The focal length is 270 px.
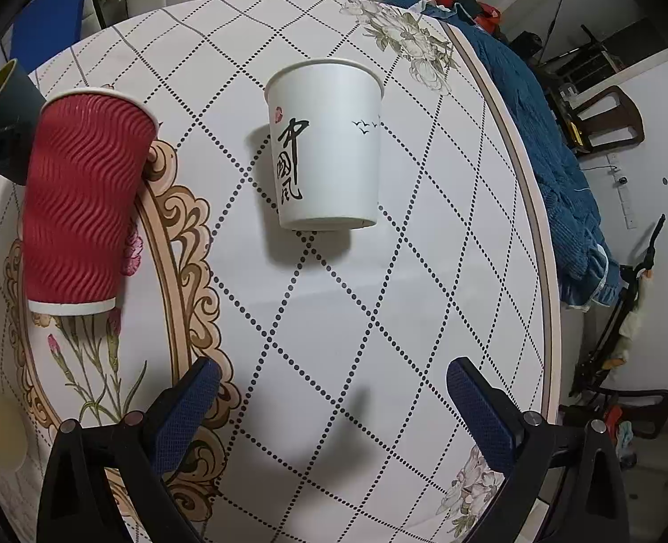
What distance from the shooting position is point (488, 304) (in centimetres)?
20.5

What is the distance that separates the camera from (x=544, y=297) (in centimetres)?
23.2

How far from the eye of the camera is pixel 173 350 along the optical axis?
5.51 inches

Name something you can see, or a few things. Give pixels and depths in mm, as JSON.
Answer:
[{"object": "table", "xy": [424, 312], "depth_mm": 186}]

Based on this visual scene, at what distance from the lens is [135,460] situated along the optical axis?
4.3 centimetres

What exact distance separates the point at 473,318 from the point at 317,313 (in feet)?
0.417

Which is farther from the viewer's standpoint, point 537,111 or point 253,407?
point 537,111

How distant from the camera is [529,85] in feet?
2.664

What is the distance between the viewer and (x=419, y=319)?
0.184 m

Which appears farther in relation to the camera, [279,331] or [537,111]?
[537,111]

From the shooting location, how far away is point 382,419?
0.170m

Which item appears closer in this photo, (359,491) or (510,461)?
(510,461)

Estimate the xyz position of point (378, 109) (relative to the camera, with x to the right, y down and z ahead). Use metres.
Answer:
(0.024, -0.089, 0.131)

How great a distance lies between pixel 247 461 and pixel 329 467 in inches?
2.25

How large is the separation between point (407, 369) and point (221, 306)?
0.129m

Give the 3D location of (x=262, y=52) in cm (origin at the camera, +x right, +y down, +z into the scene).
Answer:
(-6.1, -18.9, 17.4)

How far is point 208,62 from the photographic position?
0.528ft

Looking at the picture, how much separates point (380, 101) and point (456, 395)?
15.4cm
